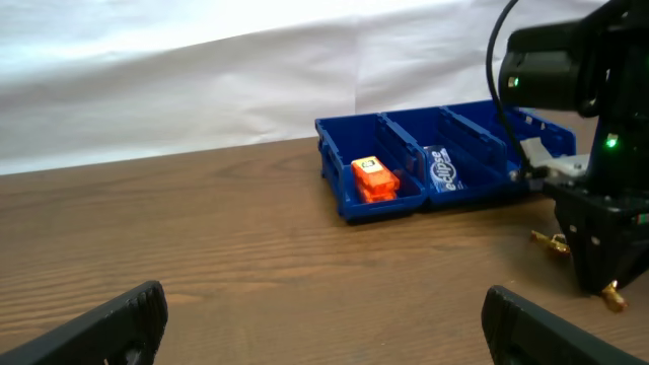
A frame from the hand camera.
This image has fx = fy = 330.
Judging by depth only, is point (270, 42) nearer to the viewer than point (445, 179)? (yes/no)
=> No
What distance separates point (631, 332) from the camera? Use a full sentence.
=> In camera coordinates, point (631, 332) has a depth of 10.3 inches.
What is the distance between point (445, 179) and point (529, 175), measured point to point? Use a full sentence.
=> The distance from point (445, 179) to point (529, 175) is 3.8 inches.
Judging by depth only, is point (204, 188) nearer to the viewer than point (375, 80)? (yes/no)
=> Yes
Estimate the distance from the camera to point (529, 175). Use a full sentence.
=> Measured from the camera, point (529, 175) is 13.0 inches away.
